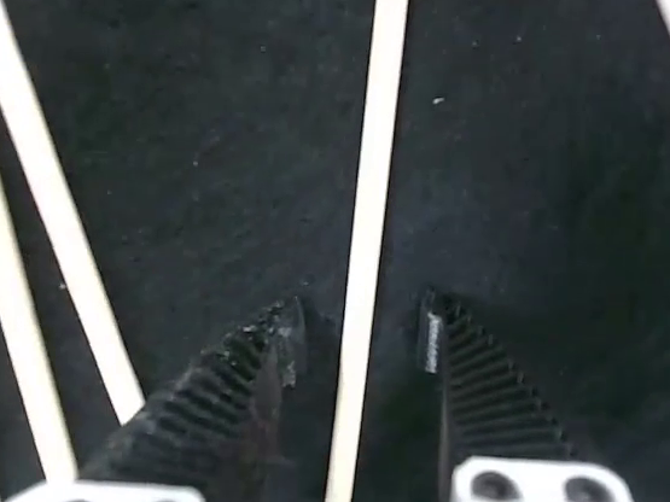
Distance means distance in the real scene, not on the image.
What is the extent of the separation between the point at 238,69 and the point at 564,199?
8.0 cm

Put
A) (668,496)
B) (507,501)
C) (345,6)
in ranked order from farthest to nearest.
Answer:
(668,496) > (345,6) > (507,501)

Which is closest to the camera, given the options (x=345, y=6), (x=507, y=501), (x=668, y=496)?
(x=507, y=501)

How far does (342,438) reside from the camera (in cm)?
13.9

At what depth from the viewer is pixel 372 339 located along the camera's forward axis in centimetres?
13.3

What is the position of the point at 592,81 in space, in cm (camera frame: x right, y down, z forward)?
(5.7, -3.8, 12.1)

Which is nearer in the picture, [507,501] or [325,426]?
[507,501]

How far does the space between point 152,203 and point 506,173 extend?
3.13 inches

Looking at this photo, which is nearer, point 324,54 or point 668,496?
point 324,54

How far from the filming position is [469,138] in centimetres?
12.2

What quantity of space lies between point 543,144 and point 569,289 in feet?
0.119

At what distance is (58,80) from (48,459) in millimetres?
86

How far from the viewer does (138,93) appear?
115 mm

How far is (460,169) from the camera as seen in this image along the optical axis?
4.88 inches

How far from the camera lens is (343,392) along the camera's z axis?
13.6cm

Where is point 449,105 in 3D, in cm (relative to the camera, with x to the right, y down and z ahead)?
(2.5, -3.2, 12.0)

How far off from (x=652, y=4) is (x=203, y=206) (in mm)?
108

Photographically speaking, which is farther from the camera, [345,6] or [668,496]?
[668,496]

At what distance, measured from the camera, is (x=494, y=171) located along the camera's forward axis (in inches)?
4.91

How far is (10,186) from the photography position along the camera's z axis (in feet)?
0.381

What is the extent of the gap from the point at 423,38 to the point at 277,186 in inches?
1.77

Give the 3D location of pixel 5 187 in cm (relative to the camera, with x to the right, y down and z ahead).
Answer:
(-6.9, -1.3, 11.6)

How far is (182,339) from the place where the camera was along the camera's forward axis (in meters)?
0.129
